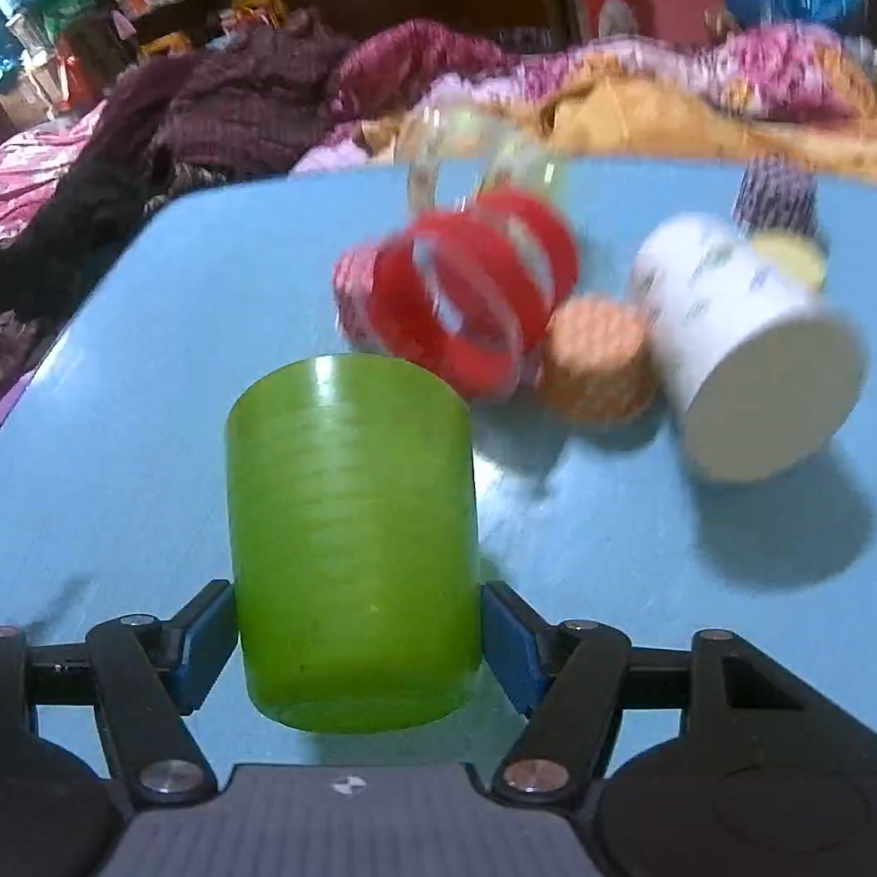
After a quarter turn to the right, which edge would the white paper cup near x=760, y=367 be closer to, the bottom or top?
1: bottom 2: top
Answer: 1: bottom
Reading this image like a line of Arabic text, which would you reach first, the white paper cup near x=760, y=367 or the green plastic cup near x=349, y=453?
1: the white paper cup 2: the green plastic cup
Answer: 1: the white paper cup
